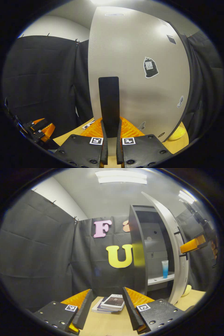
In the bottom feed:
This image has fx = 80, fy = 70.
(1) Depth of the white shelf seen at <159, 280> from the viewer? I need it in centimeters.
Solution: About 38.0 cm from the camera.
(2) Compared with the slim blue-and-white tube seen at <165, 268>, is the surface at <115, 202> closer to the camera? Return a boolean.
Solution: false
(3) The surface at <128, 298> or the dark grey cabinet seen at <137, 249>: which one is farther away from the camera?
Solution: It's the dark grey cabinet seen at <137, 249>.
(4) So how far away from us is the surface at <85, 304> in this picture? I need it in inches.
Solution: Depth: 3.2 in.
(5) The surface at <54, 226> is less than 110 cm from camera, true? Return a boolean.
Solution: true
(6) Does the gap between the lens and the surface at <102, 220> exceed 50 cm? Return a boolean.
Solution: true
